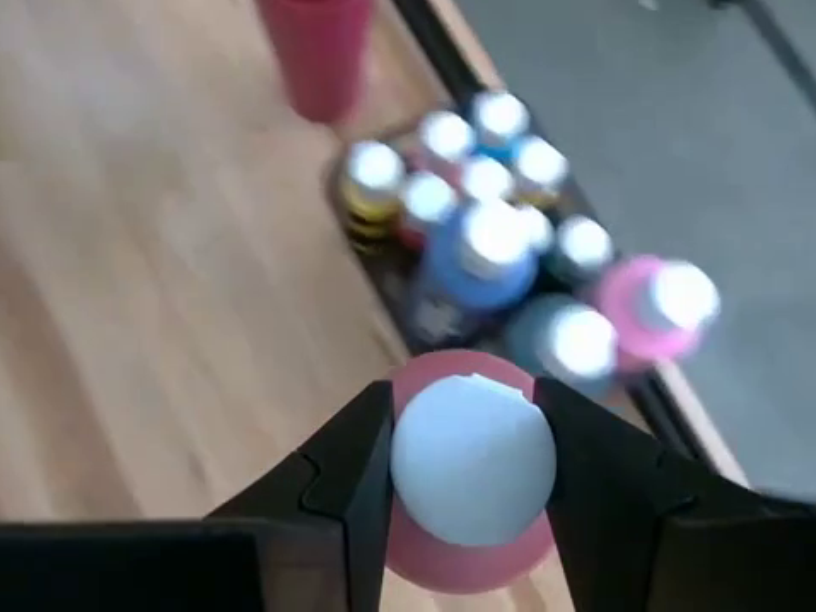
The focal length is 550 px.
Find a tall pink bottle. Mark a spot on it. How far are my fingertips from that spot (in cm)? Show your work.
Where the fingertips would meet: pixel (471, 401), depth ≈ 10.9 cm
Tall pink bottle: pixel (658, 301), depth ≈ 23.2 cm
Ahead = object depth - fingertip depth = 23.2 - 10.9 = 12.3 cm
Right of the fingertips ≈ 9.1 cm
Down from the fingertips ≈ -2.1 cm
Straight-line distance = √(ahead² + right² + down²) = √(12.3² + 9.1² + (-2.1)²) = 15.4 cm
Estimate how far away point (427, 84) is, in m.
0.432
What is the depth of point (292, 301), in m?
0.383
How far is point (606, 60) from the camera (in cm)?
148.9
